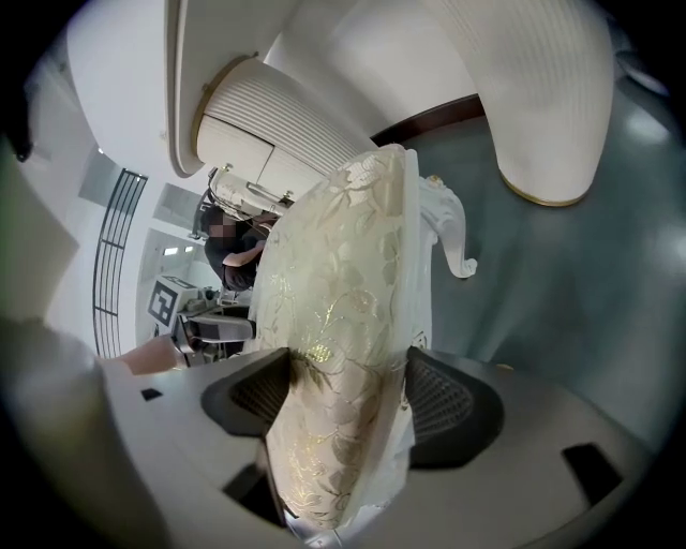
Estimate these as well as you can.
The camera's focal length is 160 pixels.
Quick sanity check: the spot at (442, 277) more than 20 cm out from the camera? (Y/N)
Y
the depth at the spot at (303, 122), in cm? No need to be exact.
around 36 cm
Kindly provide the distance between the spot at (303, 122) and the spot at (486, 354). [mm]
around 776 mm
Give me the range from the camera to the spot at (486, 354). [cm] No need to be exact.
around 29 cm
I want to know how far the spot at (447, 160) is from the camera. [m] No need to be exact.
around 0.50 m
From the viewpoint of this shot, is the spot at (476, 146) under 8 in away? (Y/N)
N
